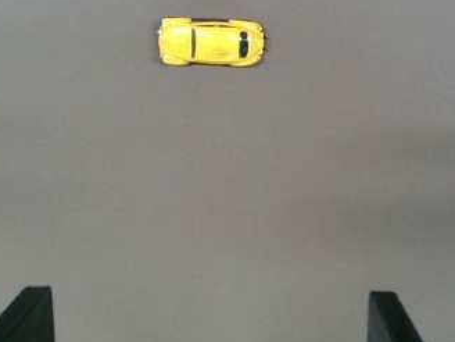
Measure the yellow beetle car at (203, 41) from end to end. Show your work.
Physical size ≈ 10.8 cm
Opposite edges: (157, 41), (265, 43)
Apparent size = √((265 - 157)² + (43 - 41)²) = 108 px
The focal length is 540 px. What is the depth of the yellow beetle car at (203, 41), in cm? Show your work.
Distance = focal length × physical size / apparent size = 540 × 10.8 / 108 = 54.0 cm
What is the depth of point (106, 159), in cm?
58.6
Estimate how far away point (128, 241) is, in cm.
60.7
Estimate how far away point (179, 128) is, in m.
0.577
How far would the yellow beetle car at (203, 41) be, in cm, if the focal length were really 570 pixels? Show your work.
Distance = focal length × physical size / apparent size = 570 × 10.8 / 108 = 57.0 cm
